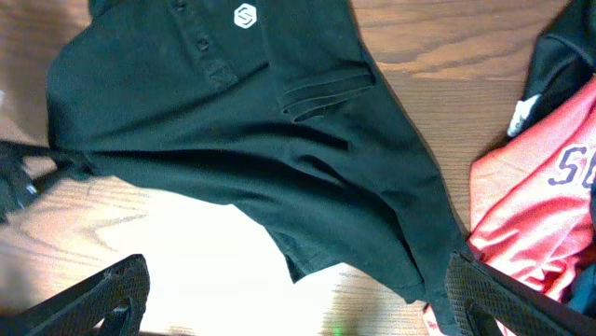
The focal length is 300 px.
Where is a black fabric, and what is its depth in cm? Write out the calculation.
Position in the image: (226, 113)
Edge pixels: (93, 19), (450, 210)
Apparent size = sqrt((450 - 93)**2 + (210 - 19)**2) = 405 px
True size ~ 45.8 cm
Distance from the camera = focal length * true size / apparent size = 300 * 45.8 / 405 = 33.9 cm
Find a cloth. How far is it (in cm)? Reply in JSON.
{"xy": [533, 176], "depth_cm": 31.8}
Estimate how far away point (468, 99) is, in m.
0.32
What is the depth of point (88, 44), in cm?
33.6
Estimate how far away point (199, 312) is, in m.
0.43
